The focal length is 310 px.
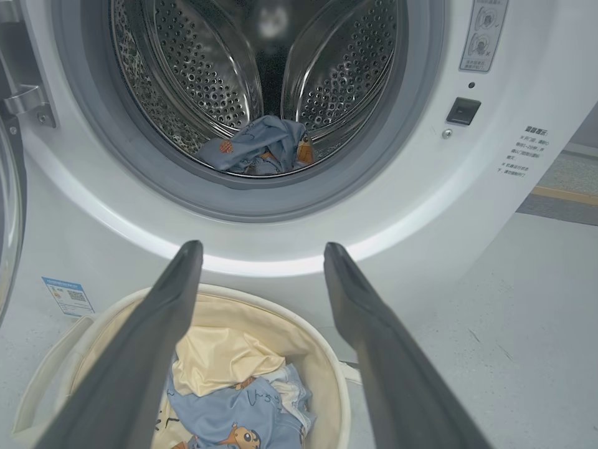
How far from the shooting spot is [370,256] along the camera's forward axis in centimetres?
37.2

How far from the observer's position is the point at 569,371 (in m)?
0.66

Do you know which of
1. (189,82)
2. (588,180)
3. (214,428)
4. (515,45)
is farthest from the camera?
(588,180)

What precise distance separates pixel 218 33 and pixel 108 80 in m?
0.33

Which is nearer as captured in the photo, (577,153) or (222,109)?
(222,109)

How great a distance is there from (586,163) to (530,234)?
0.57 metres

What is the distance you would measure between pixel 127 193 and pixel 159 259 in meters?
0.10

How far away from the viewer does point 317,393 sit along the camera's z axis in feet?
1.23

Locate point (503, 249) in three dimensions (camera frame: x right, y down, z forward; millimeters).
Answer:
(596, 74, 940)

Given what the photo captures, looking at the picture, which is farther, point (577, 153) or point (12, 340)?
point (577, 153)

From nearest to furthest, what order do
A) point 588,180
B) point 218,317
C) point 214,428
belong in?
point 214,428, point 218,317, point 588,180

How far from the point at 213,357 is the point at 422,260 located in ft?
0.94

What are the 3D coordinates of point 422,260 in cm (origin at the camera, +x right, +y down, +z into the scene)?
(14.4, 4.3, 37.4)

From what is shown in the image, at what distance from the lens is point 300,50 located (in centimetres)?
54.6

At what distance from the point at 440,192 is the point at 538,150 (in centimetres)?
8.7

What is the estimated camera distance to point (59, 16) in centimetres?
21.7

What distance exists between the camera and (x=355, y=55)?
53.8 cm

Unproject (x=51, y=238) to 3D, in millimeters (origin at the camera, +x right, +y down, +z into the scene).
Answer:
(-316, 19, 359)

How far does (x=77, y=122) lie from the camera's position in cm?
27.8

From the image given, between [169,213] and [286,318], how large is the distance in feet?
0.66

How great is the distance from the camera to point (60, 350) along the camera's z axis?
0.35 m

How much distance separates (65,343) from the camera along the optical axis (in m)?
0.35

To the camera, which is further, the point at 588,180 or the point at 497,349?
the point at 588,180
